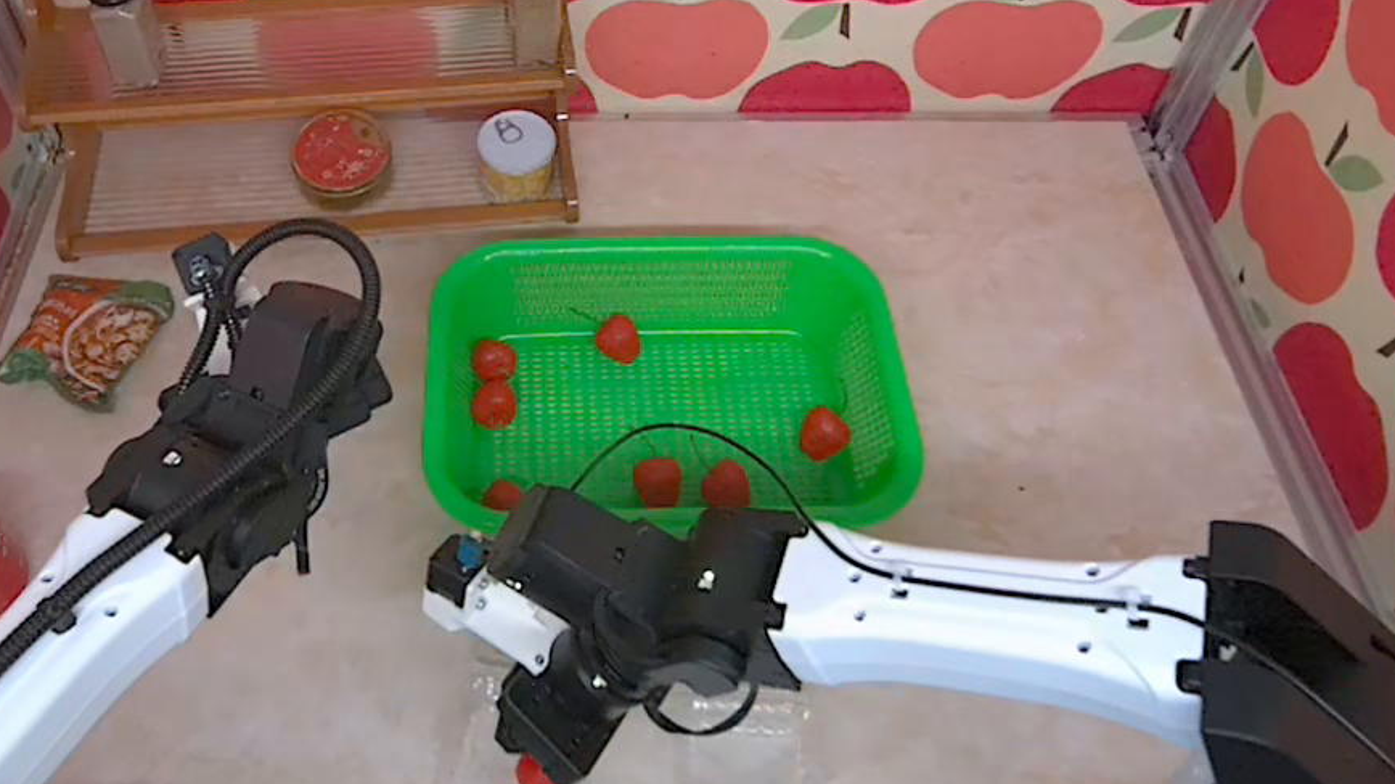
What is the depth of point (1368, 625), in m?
0.479
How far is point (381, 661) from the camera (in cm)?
87.3
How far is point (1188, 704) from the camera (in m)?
0.444
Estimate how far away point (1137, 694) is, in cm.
45.6
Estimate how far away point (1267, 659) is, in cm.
49.7
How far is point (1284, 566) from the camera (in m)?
0.463
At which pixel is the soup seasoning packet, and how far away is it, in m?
(87, 336), 1.042 m
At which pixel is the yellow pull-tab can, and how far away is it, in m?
(518, 150), 1.125 m
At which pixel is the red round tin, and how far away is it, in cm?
(338, 159), 114.0 cm
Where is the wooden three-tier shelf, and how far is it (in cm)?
(294, 49), 118.4 cm
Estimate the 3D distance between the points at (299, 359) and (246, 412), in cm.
4.2
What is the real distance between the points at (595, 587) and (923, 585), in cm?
16.3
